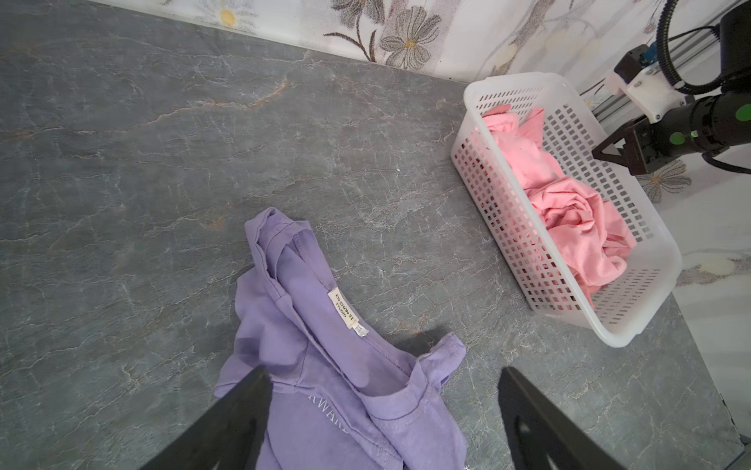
1. Looking at the gripper, is the pink garment at pixel x=588, y=229 off to its left or its right?
right
2. From fingertips to the white basket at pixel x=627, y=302, what's the distance?
17.1 inches
3. How far must the end effector move forward until its tips are level with the pink garment at pixel x=588, y=229?
11.1 inches
